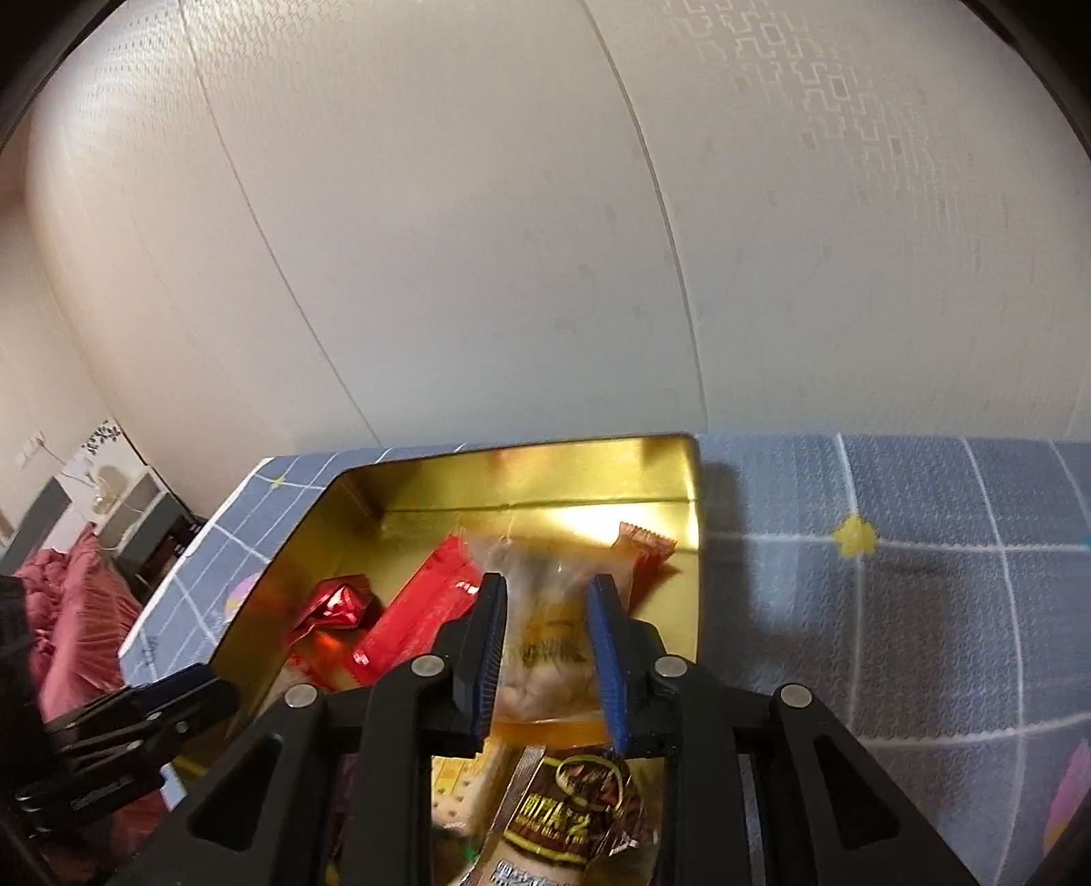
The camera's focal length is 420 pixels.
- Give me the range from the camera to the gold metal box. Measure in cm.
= 33.7
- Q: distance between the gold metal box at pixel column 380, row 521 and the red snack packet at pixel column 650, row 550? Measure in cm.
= 23.0
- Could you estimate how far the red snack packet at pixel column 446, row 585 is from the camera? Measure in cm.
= 23.3
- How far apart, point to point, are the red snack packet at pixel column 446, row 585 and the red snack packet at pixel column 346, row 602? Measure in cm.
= 7.4
